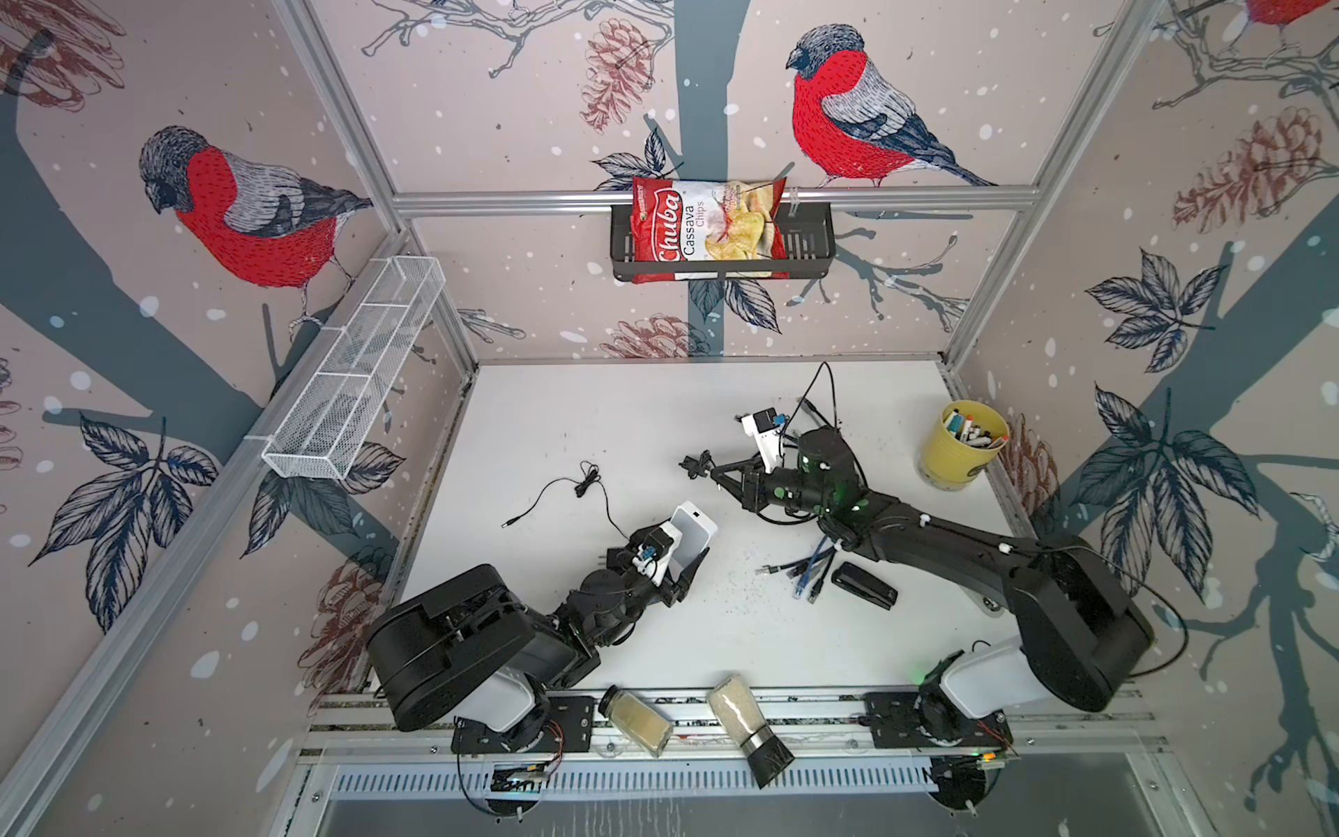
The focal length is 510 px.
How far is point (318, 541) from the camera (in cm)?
78.6
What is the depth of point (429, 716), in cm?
44.6
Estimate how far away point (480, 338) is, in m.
1.244
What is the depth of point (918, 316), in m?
1.213
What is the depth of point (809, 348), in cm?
128.1
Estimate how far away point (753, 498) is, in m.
0.728
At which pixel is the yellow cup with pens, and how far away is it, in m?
(966, 435), 0.937 m
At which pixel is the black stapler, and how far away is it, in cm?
(850, 577), 85.6 cm
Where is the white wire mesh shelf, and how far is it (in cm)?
(337, 405), 74.6 cm
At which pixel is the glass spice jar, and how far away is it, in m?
(653, 733), 0.702 m
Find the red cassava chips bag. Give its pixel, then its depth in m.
(673, 219), 0.906 m
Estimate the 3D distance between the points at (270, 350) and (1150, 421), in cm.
126.2
